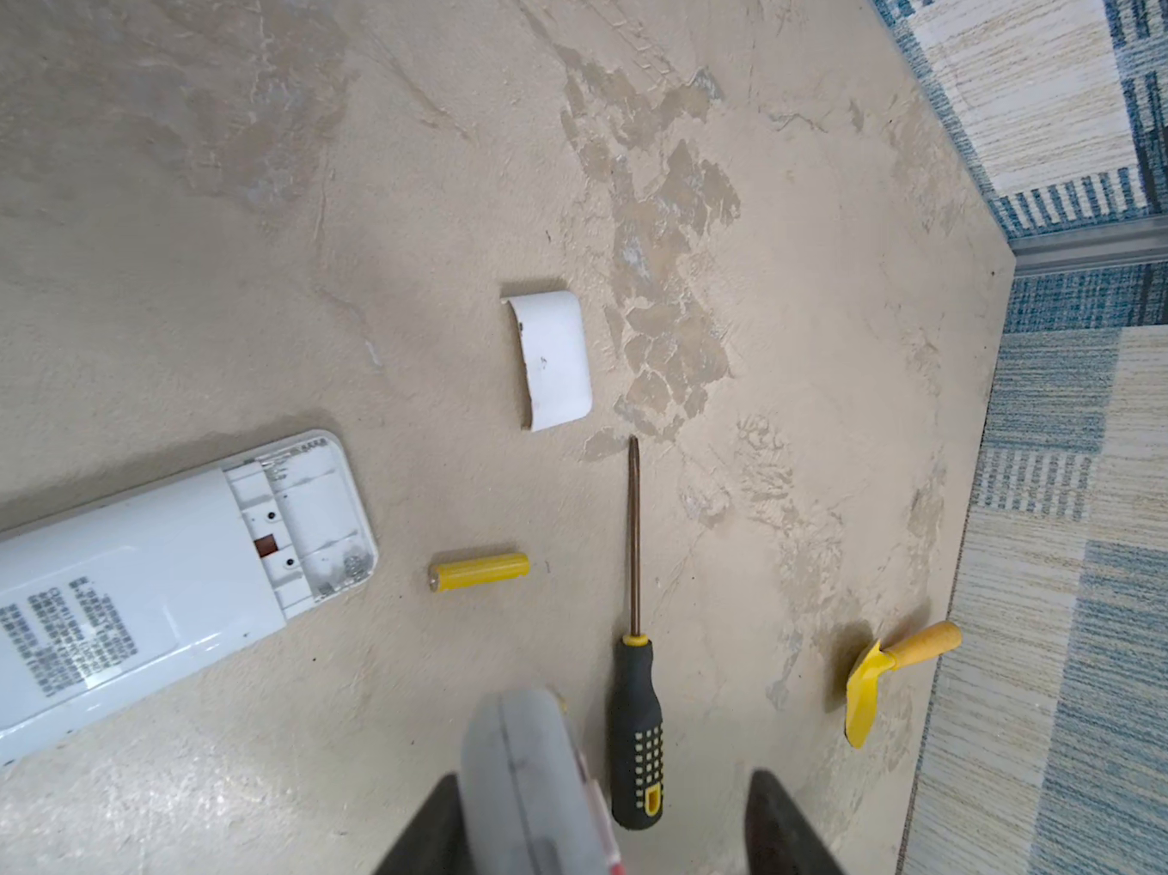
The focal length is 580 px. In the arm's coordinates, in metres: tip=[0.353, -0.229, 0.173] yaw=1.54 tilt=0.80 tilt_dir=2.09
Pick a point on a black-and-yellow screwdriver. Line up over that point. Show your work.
Black-and-yellow screwdriver: at (633, 689)
Where the gripper would land: (327, 601)
Error right in the picture ≈ 0.144 m
Error up in the picture ≈ -0.071 m
Picture right, in the arm's axes = (cos(yaw), sin(yaw)) = (cos(1.54), sin(1.54)) = (0.031, 1.000)
Picture up, in the arm's axes = (-sin(yaw), cos(yaw)) = (-1.000, 0.031)
Move = error right × picture right + error up × picture up = 0.144 × (0.031, 1.000) + (-0.071) × (-1.000, 0.031) = (0.075, 0.142) m
Target = tip + move = (0.353, -0.229) + (0.075, 0.142) = (0.428, -0.087) m
Length of the move = √(0.075² + 0.142²) = 0.161 m
Lined up to begin with (within 0.02 m)? 0.161 ≥ 0.02, so no
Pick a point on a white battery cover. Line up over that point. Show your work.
White battery cover: at (547, 359)
Where the gripper would land: (327, 601)
Error right in the picture ≈ 0.089 m
Error up in the picture ≈ 0.084 m
Picture right, in the arm's axes = (cos(yaw), sin(yaw)) = (cos(1.54), sin(1.54)) = (0.031, 1.000)
Picture up, in the arm's axes = (-sin(yaw), cos(yaw)) = (-1.000, 0.031)
Move = error right × picture right + error up × picture up = 0.089 × (0.031, 1.000) + 0.084 × (-1.000, 0.031) = (-0.081, 0.092) m
Target = tip + move = (0.353, -0.229) + (-0.081, 0.092) = (0.272, -0.137) m
Length of the move = √((-0.081)² + 0.092²) = 0.123 m
Lined up to begin with (within 0.02 m)? 0.123 ≥ 0.02, so no
